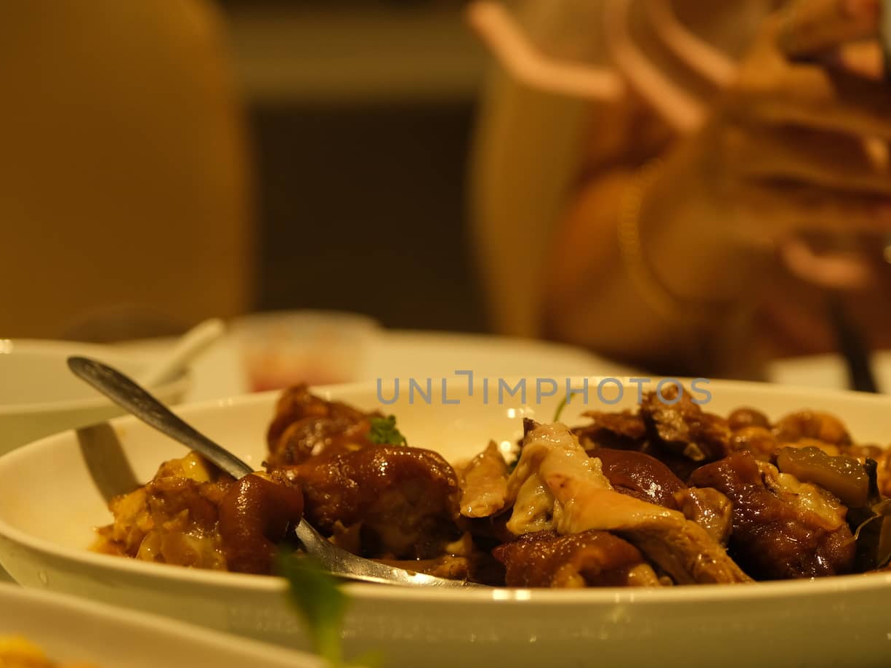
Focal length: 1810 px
- estimated depth of the blurred white bowl near column 302, row 347: 35.8 inches
- estimated depth of the metal spoon near column 238, row 471: 23.1 inches
- estimated depth of the cilantro leaf near column 316, row 604: 17.2 inches
- estimated depth of the white plate near column 473, row 356: 36.7 inches
